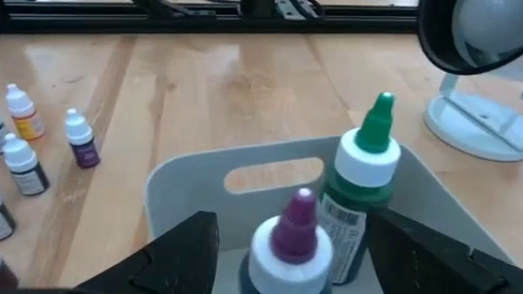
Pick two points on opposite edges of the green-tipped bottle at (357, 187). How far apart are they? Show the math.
Actual span ≈ 3.0 cm
Opposite edges: (325, 179), (390, 195)
Apparent span = √((390 − 325)² + (195 − 179)²) = 67 px
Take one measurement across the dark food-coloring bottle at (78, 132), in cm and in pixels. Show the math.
Actual span ≈ 4.8 cm
Opposite edges: (69, 110), (93, 166)
Apparent span = √((93 − 69)² + (166 − 110)²) = 61 px
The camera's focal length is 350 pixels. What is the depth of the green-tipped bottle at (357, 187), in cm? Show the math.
Distance = focal length × actual span / apparent span = 350 × 3.0 / 67 = 15.7 cm
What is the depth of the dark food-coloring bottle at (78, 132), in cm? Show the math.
Distance = focal length × actual span / apparent span = 350 × 4.8 / 61 = 27.5 cm
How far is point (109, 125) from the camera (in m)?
0.322
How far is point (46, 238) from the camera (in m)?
0.226
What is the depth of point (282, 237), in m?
0.105
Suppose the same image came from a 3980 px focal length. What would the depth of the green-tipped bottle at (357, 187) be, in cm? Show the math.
Distance = focal length × actual span / apparent span = 3980 × 3.0 / 67 = 178.2 cm
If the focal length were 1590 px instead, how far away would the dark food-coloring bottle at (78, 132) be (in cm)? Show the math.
Distance = focal length × actual span / apparent span = 1590 × 4.8 / 61 = 125.1 cm
